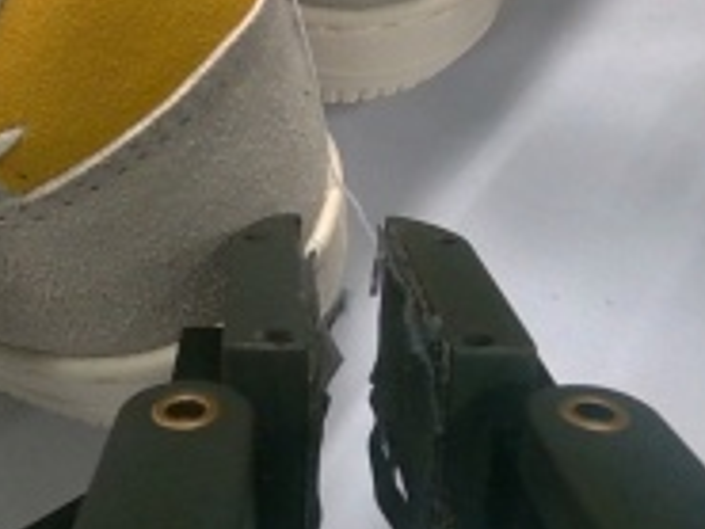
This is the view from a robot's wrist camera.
### Estimate depth: point 493,78.
19.4 cm

### I'd like the distance from the camera to point 398,28.
15.9 cm

### So how far away from us is point 607,154 in this picture?
18.7 cm

### Point 443,58 vs point 493,333: is the first one nearer the camera?
No

### Camera-to-point 238,431 range?
6.7 cm

### How far does point 283,321 lie from the point of view of this shot?
7.7 cm

### Please determine how far apart point 238,431 and point 493,333 are.
2.8 cm

